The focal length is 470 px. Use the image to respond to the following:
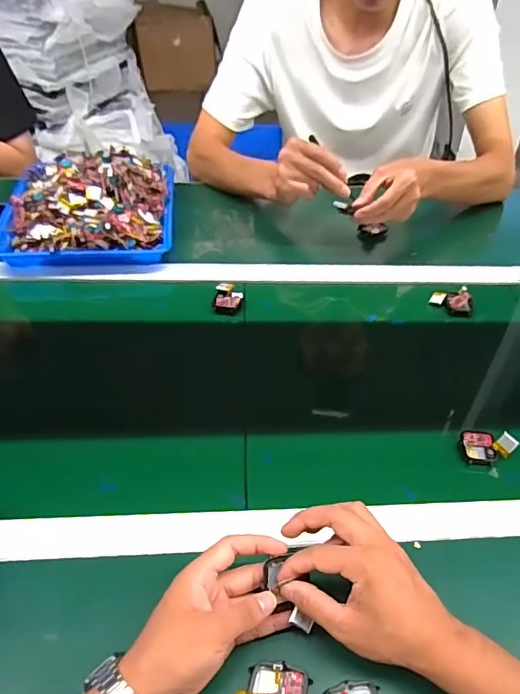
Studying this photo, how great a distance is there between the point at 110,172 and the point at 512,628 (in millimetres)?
820

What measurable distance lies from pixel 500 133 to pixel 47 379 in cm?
106.9

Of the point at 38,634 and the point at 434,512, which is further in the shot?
the point at 434,512

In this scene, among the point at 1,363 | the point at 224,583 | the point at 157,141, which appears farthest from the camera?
the point at 157,141

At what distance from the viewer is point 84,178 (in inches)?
33.53

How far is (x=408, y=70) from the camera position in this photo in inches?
36.57

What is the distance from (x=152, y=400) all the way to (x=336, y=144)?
2.279 ft

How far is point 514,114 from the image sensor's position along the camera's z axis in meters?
2.384

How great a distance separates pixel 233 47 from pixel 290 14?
103 millimetres

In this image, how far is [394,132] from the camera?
99.6 cm

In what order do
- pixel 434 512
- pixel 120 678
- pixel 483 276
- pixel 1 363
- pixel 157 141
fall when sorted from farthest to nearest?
pixel 157 141
pixel 1 363
pixel 483 276
pixel 434 512
pixel 120 678

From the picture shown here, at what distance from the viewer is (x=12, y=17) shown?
53.99 inches

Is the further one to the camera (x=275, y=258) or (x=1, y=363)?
(x=1, y=363)

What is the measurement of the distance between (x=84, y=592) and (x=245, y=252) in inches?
22.41

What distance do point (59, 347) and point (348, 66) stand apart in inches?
33.00

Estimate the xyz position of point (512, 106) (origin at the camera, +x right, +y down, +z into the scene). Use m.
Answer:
(1.146, -0.990, 2.366)

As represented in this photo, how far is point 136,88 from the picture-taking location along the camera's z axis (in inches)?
65.80

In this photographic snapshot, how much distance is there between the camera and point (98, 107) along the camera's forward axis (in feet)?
5.028

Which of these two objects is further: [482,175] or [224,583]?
[482,175]

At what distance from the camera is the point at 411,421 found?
111.8 centimetres

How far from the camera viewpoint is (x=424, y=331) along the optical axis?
3.510 feet

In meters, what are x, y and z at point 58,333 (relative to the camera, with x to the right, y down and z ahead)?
(-0.469, 0.004, 1.245)

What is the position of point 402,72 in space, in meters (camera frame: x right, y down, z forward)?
(0.250, -0.425, 0.929)
